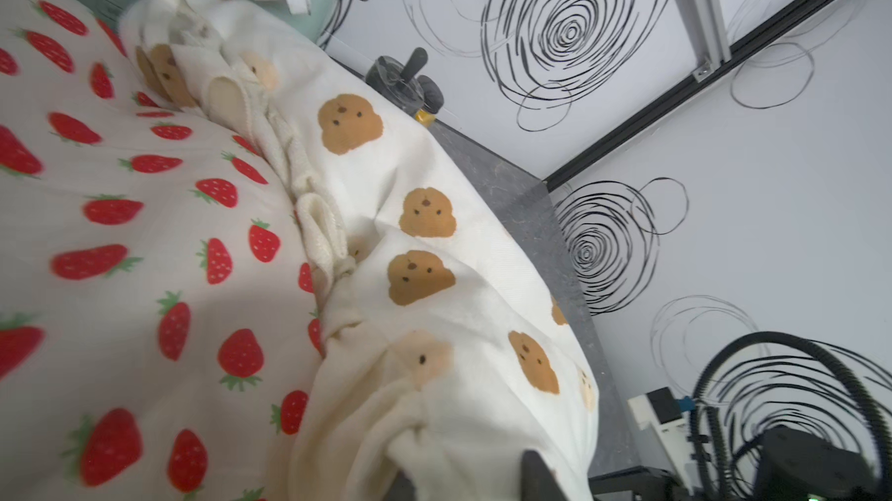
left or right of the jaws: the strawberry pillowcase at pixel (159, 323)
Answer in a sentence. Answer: Measured against the claw, the strawberry pillowcase at pixel (159, 323) lies left.
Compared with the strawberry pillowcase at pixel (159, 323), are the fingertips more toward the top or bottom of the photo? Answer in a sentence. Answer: The fingertips are nearer the bottom of the photo than the strawberry pillowcase at pixel (159, 323).
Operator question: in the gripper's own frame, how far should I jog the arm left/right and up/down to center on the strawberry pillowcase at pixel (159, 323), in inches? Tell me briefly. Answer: Shift 4.1 inches to the left and 1.0 inches up.
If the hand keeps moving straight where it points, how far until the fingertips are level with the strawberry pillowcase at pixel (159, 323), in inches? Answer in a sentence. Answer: The forward distance from the fingertips along the approach axis to the strawberry pillowcase at pixel (159, 323) is 1.1 inches.
